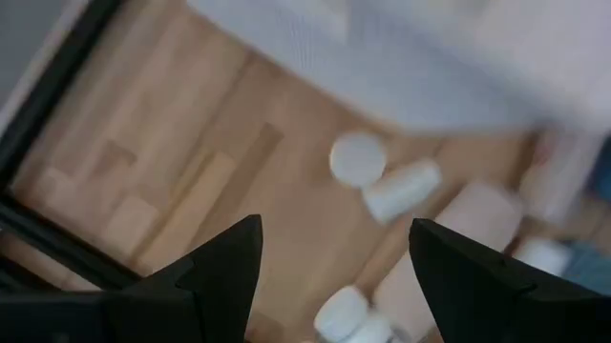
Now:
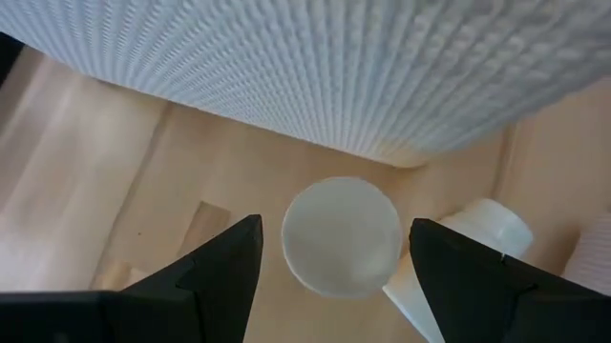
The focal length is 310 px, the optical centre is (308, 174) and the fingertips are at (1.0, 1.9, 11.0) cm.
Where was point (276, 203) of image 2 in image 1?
[316, 135]
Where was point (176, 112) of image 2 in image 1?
[255, 64]
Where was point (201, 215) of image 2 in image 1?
[265, 133]
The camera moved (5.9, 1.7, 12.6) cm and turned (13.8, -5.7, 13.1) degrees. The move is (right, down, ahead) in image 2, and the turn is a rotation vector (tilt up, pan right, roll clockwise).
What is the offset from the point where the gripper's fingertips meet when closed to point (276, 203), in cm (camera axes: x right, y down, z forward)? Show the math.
Match in image 1: (316, 135)
Lens distortion: small
Without the rotation = (316, 135) rotated by (-13.8, 5.7, -13.1) degrees = (346, 205)
Parallax in x = 346 - 276 = 70 px
Pixels from centre = 346 - 308 = 38 px
Depth = (focal length · move right - pixels from centre · move ahead) / parallax = (310 · 5.9 - 38 · 12.6) / 70 = (1829 - 478.8) / 70 = 1350.2 / 70 = 19.3 cm
Right of the camera = (x - centre x) · depth / focal length = (276 - 308) · 19.3 / 310 = -2.0 cm
Down from the camera = (y - centre y) · depth / focal length = (203 - 174) · 19.3 / 310 = 1.8 cm
From the fingertips = (right, down, depth) - fingertips = (-2.0, 1.8, 19.3) - (1.0, 1.9, 11.0) = (-3.0, -0.1, 8.3) cm
Is that point where the fingertips would close? no
